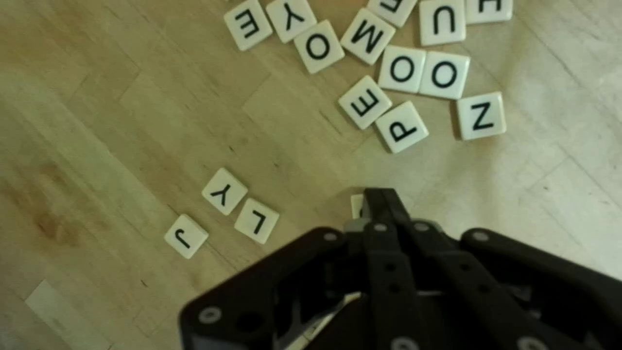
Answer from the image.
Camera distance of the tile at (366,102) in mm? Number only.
167
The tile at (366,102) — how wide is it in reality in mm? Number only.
19
